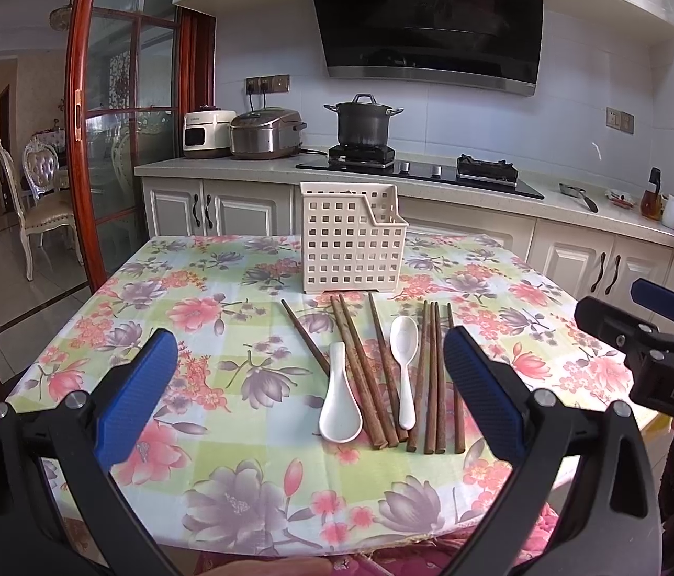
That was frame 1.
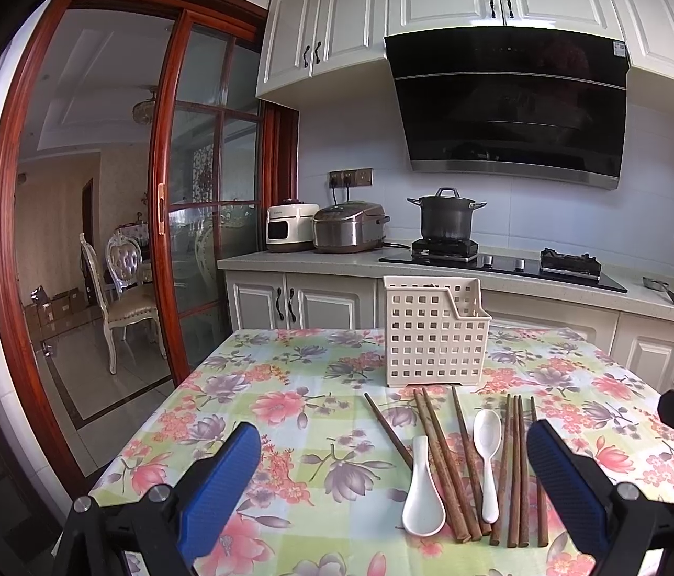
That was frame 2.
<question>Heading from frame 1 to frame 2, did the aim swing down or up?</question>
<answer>Up</answer>
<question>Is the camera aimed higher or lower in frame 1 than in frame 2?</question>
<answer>Lower</answer>
